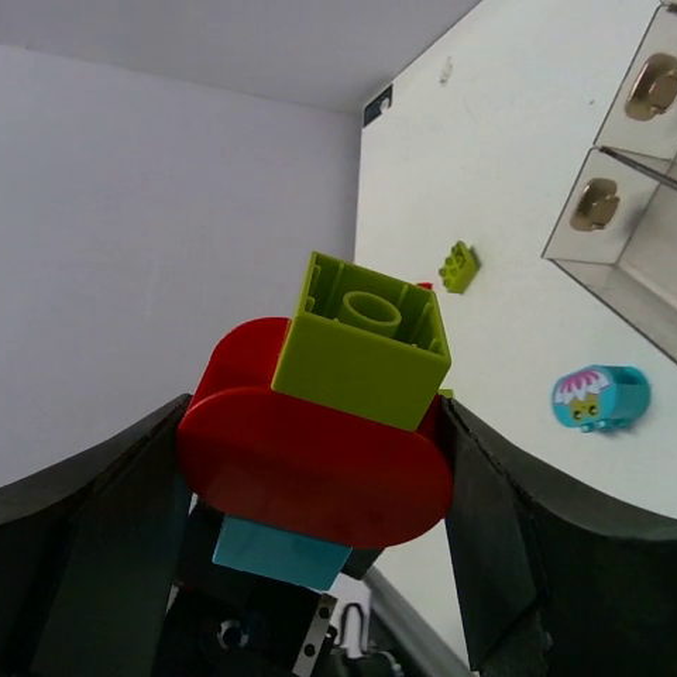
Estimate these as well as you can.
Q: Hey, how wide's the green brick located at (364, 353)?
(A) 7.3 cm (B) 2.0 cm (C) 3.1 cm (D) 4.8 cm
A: (C)
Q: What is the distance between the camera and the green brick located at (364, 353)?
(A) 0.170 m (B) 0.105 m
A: (B)
